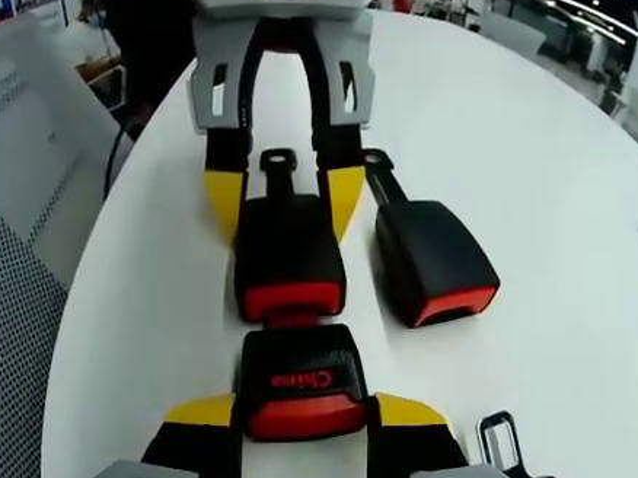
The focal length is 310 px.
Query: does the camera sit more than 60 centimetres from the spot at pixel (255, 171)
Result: no
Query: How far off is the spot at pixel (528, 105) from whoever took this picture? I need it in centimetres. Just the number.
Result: 43.9
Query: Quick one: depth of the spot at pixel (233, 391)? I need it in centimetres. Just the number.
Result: 12.9
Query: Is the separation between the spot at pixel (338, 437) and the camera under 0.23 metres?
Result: yes
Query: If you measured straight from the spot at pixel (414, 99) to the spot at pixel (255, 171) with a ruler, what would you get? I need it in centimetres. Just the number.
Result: 24.8
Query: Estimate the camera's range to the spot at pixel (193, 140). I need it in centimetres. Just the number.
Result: 27.1
